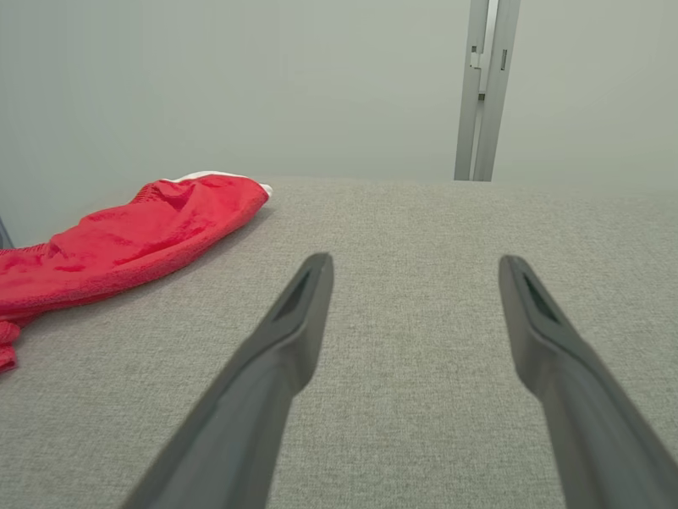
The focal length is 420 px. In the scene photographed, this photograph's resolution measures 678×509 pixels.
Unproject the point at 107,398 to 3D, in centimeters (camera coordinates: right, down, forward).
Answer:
(-12.9, 8.1, 25.3)

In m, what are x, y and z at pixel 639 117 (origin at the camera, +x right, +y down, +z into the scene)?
(0.585, -0.270, 0.717)

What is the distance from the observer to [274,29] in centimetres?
73.4

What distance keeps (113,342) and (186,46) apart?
2.141 feet

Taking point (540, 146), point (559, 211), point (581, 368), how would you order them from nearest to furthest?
point (581, 368), point (559, 211), point (540, 146)

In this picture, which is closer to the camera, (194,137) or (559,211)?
(559,211)

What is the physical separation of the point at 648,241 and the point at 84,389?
456 mm

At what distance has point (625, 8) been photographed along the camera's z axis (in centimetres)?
63.0

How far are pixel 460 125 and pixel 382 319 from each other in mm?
616

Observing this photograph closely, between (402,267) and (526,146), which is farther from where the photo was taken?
(526,146)

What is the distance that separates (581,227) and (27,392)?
44.6 centimetres

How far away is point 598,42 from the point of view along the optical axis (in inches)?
26.09

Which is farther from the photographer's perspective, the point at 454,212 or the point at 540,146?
the point at 540,146

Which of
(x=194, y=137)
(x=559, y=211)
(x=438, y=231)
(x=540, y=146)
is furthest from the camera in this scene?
(x=194, y=137)

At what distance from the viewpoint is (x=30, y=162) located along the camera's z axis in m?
0.92

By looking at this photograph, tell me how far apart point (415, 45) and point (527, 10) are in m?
0.20

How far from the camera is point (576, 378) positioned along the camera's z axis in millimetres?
68

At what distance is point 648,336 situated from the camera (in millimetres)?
252

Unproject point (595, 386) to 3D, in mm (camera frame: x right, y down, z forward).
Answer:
(43, 23, 65)

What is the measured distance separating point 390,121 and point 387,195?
1.268 ft

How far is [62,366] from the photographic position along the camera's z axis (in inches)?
10.90

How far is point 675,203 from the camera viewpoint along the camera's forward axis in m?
0.43

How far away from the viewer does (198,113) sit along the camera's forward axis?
82.8 centimetres
